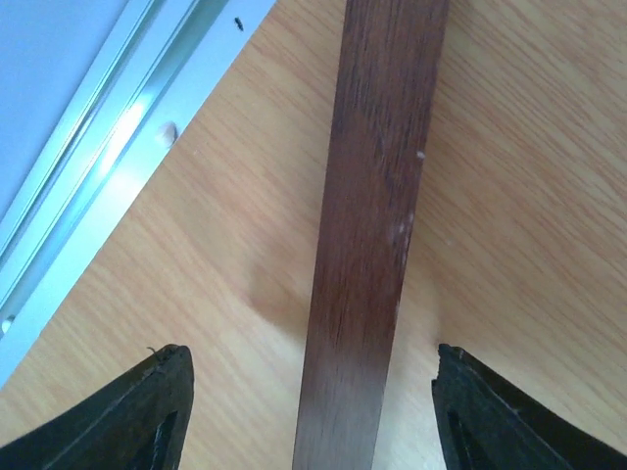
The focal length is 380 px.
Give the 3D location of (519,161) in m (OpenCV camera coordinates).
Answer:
(0.050, -0.017, 0.091)

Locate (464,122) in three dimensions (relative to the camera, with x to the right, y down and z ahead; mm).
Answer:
(38, -27, 93)

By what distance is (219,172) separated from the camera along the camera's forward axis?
0.372ft

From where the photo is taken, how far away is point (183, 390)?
0.097m

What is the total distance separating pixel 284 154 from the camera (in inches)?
4.21

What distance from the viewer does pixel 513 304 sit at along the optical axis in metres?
0.097

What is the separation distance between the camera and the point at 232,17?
12.1cm

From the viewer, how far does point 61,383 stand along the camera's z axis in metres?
0.145

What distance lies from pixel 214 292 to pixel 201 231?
1.9 cm

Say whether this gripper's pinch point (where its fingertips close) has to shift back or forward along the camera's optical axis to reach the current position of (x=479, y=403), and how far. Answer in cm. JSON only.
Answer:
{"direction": "back", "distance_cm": 2.0}

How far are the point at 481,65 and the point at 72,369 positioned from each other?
0.167 m

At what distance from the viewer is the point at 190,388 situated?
4.08 inches

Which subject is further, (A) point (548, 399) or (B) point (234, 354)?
(B) point (234, 354)

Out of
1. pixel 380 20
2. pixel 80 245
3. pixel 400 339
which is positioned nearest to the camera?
pixel 380 20

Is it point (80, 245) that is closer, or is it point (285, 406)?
point (285, 406)

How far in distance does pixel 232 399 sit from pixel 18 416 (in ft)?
0.333

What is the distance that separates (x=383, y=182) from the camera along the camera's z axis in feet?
0.282

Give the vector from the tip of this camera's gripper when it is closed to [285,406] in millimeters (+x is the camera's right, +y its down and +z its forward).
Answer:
(-8, 21, 25)

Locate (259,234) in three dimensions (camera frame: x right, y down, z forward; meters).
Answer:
(-0.015, 0.001, 0.113)

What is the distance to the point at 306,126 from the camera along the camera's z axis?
0.104m

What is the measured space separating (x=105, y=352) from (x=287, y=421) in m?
0.070

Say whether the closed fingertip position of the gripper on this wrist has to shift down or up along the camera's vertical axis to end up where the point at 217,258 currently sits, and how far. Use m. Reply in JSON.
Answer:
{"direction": "up", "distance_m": 0.026}

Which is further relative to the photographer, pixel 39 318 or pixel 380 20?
pixel 39 318

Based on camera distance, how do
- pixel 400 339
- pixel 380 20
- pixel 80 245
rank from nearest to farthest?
pixel 380 20 < pixel 400 339 < pixel 80 245

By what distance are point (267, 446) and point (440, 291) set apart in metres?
0.076

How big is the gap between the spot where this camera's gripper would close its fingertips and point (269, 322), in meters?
0.026
